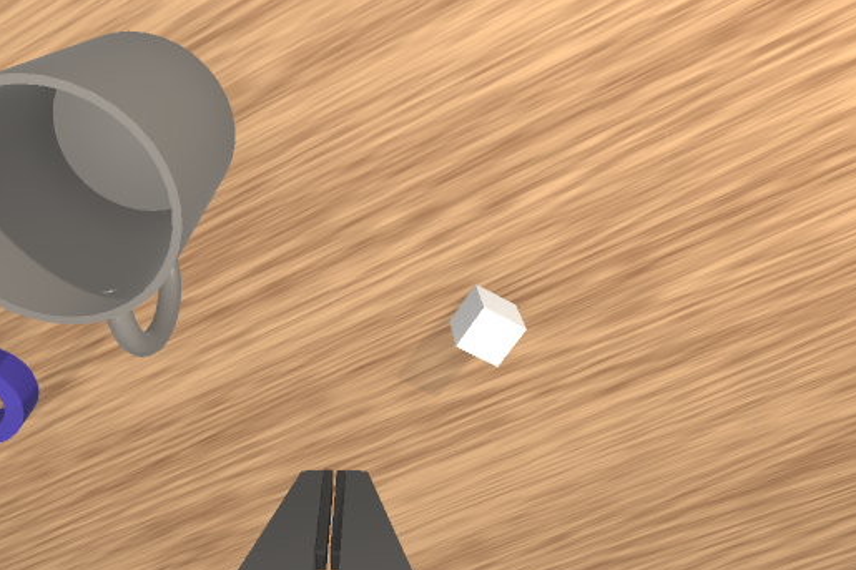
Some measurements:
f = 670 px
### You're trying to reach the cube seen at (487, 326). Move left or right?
right

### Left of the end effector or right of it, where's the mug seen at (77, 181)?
left

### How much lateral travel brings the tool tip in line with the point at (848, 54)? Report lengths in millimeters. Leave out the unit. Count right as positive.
217

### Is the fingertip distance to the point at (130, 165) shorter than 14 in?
yes

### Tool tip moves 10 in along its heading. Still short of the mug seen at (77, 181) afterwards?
no

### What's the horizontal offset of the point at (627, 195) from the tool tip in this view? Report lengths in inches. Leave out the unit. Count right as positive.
5.1

